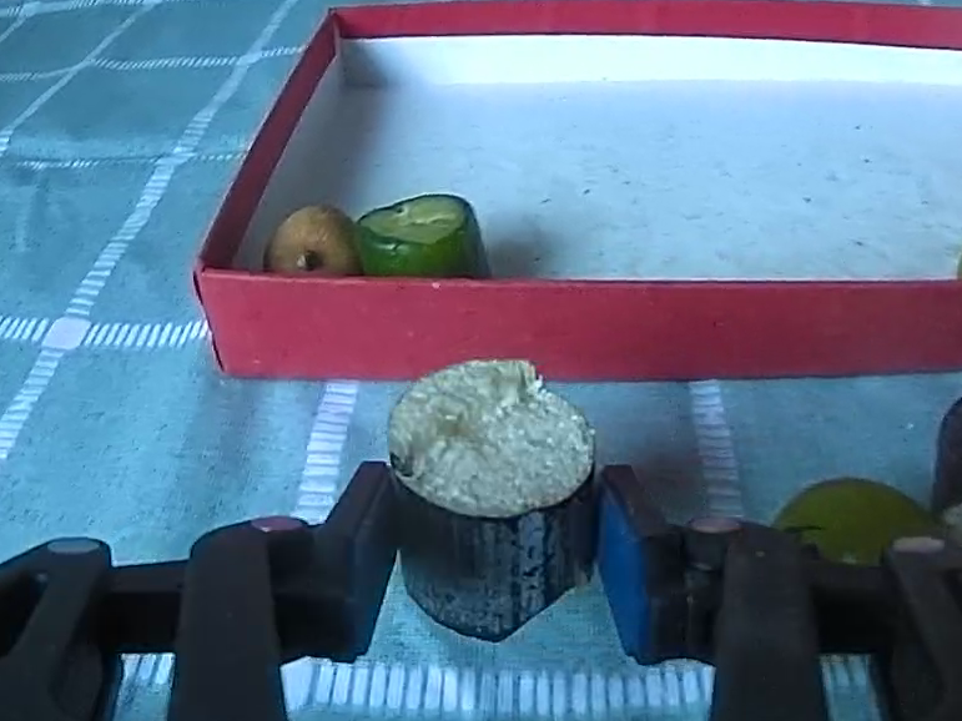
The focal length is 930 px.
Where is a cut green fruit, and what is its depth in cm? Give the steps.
Pixel: (421, 235)
Opposite edges: (356, 239), (481, 234)
Size in the image = √((481 − 356)² + (239 − 234)²) = 125 px
Real size ≈ 3.1 cm
Distance from the camera = focal length × real size / size in the image = 930 × 3.1 / 125 = 23.1 cm
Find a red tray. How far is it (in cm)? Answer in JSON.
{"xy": [728, 326], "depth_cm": 21.2}
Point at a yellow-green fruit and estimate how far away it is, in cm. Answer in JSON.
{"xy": [852, 524], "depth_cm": 15.0}
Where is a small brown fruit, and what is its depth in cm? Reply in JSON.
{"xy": [313, 241], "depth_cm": 23.5}
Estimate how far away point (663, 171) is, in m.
0.308
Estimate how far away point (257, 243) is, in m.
0.254
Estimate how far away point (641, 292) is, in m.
0.206
